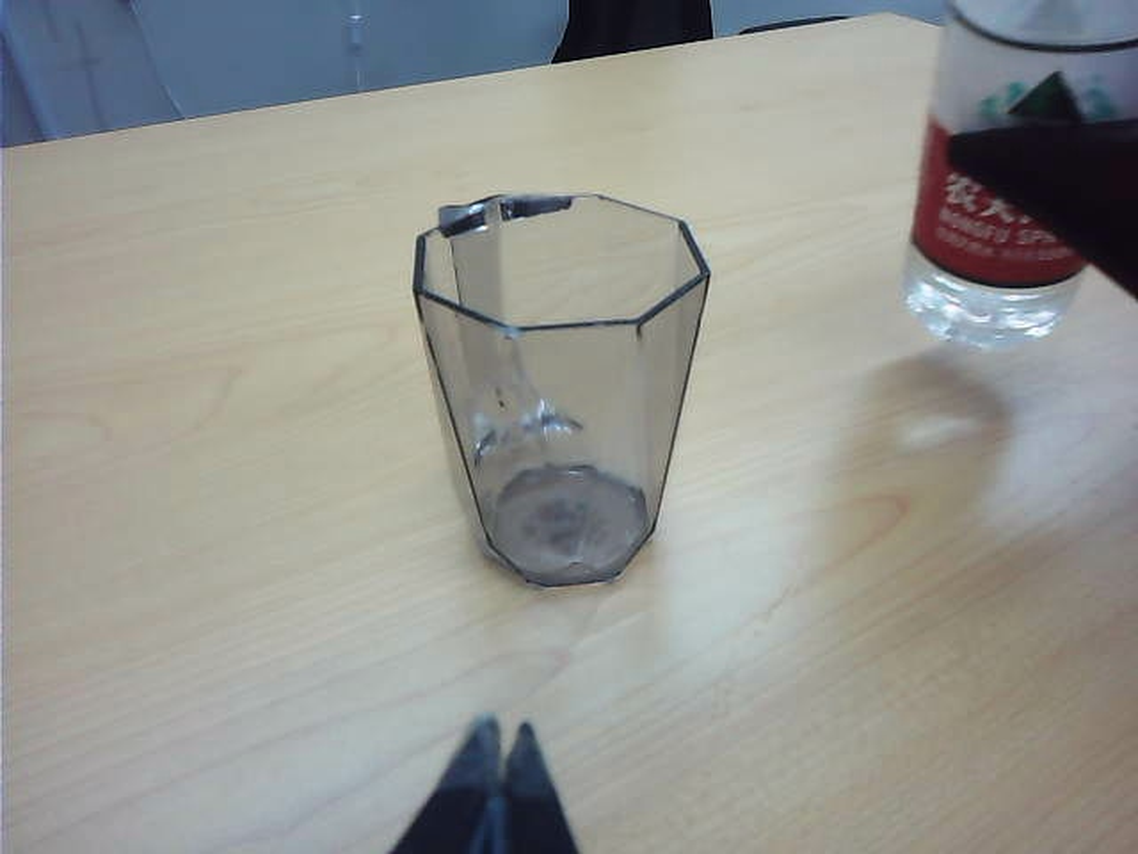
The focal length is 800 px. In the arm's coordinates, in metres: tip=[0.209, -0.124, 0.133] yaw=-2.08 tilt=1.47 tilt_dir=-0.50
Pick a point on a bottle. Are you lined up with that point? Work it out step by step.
Bottle: at (987, 294)
Spot straight below the gripper: below the image
Gap right in the image: about 0.153 m
Gap up in the image: about 0.218 m
Image right, in the arm's axes = (cos(yaw), sin(yaw)) = (cos(-2.08), sin(-2.08)) = (-0.487, -0.873)
Image up, in the arm's axes = (-sin(yaw), cos(yaw)) = (0.873, -0.487)
Move = gap right * image right + gap up * image up = 0.153 * (-0.487, -0.873) + 0.218 * (0.873, -0.487) = (0.116, -0.240) m
New position = tip + move = (0.209, -0.124) + (0.116, -0.240) = (0.325, -0.364) m
Distance to move = sqrt(0.116^2 + (-0.240)^2) = 0.267 m
Lined up (within 0.02 m)? 0.267 >= 0.02, so no
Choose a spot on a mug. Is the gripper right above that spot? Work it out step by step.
Mug: at (560, 383)
Spot straight below the gripper: below the image
Gap right in the image: about 0.001 m
Gap up in the image: about 0.116 m
Image right, in the arm's axes = (cos(yaw), sin(yaw)) = (cos(-2.08), sin(-2.08)) = (-0.487, -0.873)
Image up, in the arm's axes = (-sin(yaw), cos(yaw)) = (0.873, -0.487)
Move = gap right * image right + gap up * image up = 0.001 * (-0.487, -0.873) + 0.116 * (0.873, -0.487) = (0.101, -0.057) m
New position = tip + move = (0.209, -0.124) + (0.101, -0.057) = (0.310, -0.181) m
Distance to move = sqrt(0.101^2 + (-0.057)^2) = 0.116 m
Lined up (within 0.02 m)? 0.116 >= 0.02, so no
